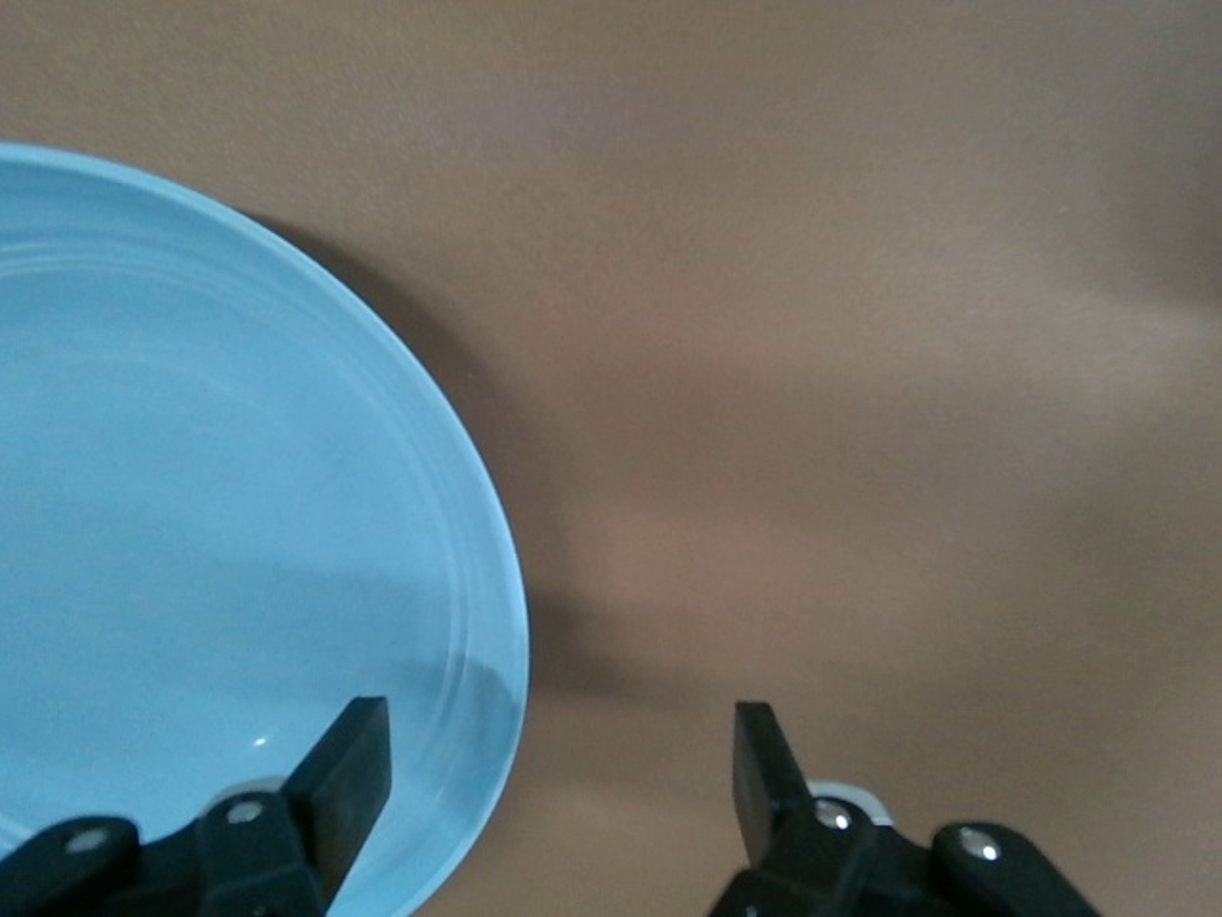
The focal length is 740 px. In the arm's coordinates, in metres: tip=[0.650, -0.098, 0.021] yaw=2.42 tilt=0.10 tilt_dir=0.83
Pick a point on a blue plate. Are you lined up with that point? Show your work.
Blue plate: pixel (256, 533)
Spot straight below the gripper: (572, 672)
Gap right in the picture ≈ -0.073 m
Gap up in the picture ≈ 0.041 m
Picture right, in the arm's axes = (cos(yaw), sin(yaw)) = (cos(2.42), sin(2.42)) = (-0.751, 0.661)
Picture up, in the arm's axes = (-sin(yaw), cos(yaw)) = (-0.661, -0.751)
Move = gap right × picture right + gap up × picture up = -0.073 × (-0.751, 0.661) + 0.041 × (-0.661, -0.751) = (0.028, -0.079) m
New position = tip + move = (0.650, -0.098) + (0.028, -0.079) = (0.678, -0.177) m
Distance to move = √(0.028² + (-0.079)²) = 0.084 m
Lined up (within 0.02 m)? 0.084 ≥ 0.02, so no
